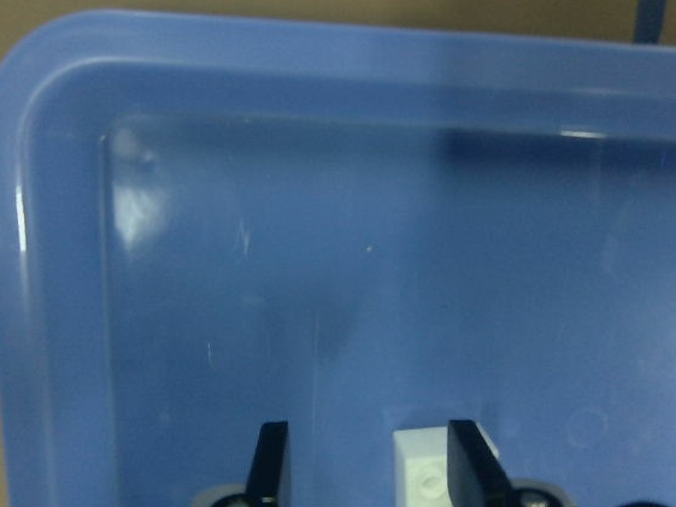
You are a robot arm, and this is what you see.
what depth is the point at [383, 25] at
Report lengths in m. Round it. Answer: about 0.18m
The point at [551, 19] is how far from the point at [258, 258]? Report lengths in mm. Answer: about 123mm
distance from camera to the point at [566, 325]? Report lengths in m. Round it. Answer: about 0.20m
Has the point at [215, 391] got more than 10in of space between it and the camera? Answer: no
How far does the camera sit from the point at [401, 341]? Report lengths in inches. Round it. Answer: about 8in
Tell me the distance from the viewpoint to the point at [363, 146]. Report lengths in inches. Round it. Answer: about 7in
